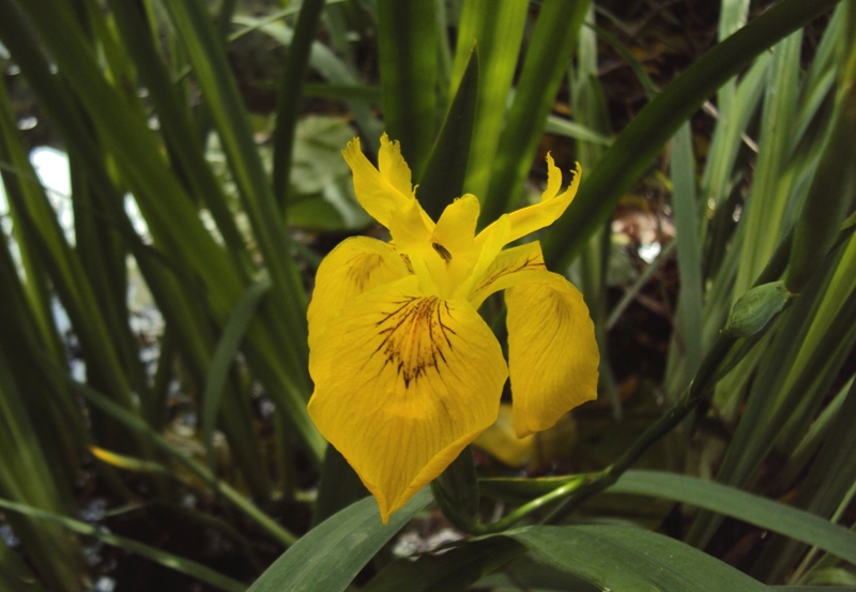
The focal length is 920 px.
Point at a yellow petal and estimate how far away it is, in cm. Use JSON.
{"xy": [404, 385], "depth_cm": 21.8}
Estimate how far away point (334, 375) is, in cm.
21.5
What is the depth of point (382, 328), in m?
0.224
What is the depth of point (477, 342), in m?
0.217
